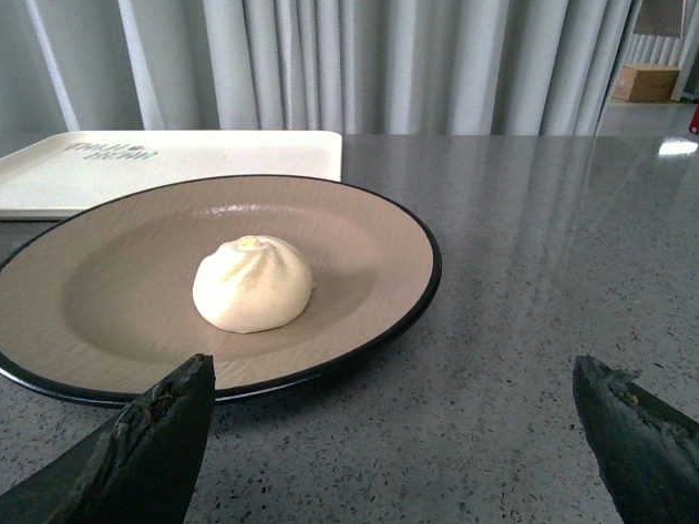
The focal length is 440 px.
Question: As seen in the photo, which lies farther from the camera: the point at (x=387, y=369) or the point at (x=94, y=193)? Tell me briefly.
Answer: The point at (x=94, y=193) is further.

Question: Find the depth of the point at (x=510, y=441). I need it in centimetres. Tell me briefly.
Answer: Roughly 18.6 cm.

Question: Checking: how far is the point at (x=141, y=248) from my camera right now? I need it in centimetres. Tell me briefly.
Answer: Around 27.7 cm.

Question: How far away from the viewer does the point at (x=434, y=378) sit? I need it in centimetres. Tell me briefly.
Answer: 21.9 cm, roughly.

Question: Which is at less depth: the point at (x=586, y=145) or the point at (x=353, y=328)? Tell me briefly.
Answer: That's the point at (x=353, y=328).

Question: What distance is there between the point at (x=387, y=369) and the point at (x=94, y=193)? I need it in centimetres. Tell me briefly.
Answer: They're about 37.6 cm apart.

